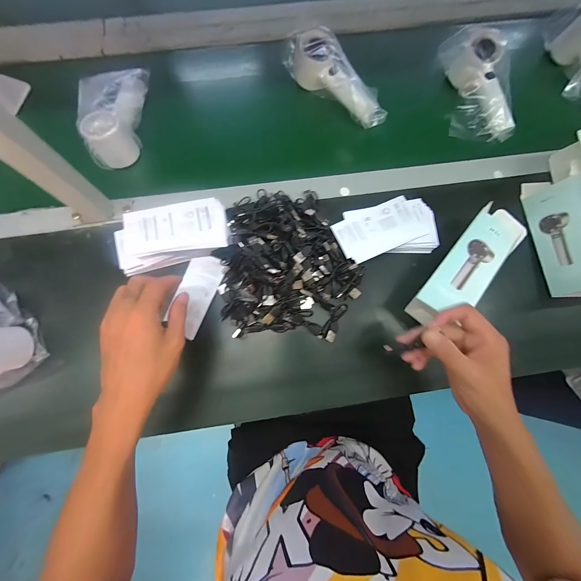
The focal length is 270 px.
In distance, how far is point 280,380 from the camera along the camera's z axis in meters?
0.764

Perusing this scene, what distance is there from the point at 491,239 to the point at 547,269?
123mm

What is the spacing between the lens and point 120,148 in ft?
1.300

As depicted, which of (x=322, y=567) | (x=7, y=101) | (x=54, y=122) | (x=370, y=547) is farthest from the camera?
(x=54, y=122)

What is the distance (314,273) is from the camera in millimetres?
366

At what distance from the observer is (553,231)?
387mm

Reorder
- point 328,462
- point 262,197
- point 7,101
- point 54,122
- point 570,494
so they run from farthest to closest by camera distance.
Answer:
point 570,494 → point 54,122 → point 7,101 → point 262,197 → point 328,462

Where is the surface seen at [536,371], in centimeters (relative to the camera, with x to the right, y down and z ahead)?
(71.9, 23.6, 77.7)

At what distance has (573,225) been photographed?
0.366m

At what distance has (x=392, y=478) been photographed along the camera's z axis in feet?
1.376

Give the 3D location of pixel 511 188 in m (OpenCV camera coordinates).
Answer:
(0.361, -0.166, 0.434)

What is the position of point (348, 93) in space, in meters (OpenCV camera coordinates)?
(0.090, -0.308, 0.417)

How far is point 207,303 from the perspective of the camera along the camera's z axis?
0.370 metres

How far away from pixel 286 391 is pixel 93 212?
0.616m

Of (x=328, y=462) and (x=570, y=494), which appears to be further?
(x=570, y=494)

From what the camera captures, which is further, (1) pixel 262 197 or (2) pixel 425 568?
(1) pixel 262 197

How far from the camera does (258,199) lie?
1.299ft

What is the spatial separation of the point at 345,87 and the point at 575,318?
2.422 feet

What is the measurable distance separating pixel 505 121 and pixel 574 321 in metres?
0.524

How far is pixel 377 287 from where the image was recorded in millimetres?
671

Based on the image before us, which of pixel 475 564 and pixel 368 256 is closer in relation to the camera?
pixel 475 564

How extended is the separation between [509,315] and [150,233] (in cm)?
97.5

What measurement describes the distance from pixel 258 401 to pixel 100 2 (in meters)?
1.321
